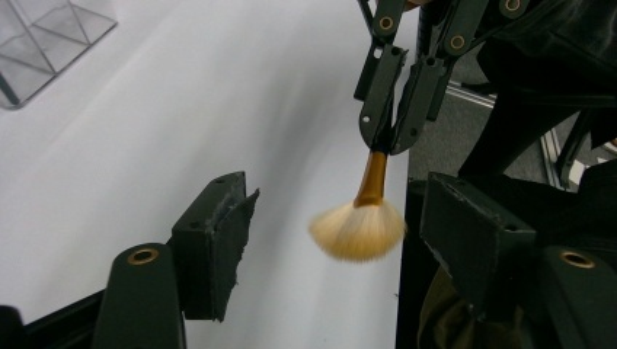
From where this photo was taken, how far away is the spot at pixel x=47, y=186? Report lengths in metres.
about 0.212 m
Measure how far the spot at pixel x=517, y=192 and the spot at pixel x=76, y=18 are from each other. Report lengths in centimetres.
about 49.8 cm
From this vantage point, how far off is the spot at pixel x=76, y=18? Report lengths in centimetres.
about 25.6 cm
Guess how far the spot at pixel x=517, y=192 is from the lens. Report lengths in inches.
about 15.6 in
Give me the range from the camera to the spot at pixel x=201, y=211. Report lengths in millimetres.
about 79 mm
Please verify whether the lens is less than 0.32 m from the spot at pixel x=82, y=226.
yes
